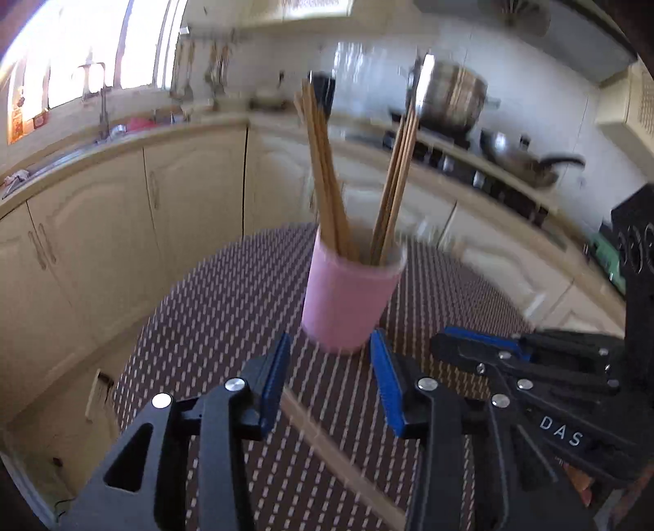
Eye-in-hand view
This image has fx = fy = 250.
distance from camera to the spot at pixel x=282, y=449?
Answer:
16.5 cm
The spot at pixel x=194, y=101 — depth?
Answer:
97.6 cm
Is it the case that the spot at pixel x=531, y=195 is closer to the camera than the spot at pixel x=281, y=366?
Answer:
Nope
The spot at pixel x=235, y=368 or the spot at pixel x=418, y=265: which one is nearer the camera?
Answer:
The spot at pixel x=235, y=368
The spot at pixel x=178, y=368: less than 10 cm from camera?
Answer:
Nope
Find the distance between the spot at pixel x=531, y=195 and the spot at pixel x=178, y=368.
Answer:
85.0 cm
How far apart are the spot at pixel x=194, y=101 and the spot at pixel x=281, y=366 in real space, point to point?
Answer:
148.5 cm
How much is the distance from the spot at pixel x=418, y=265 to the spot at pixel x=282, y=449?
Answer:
33.8 cm
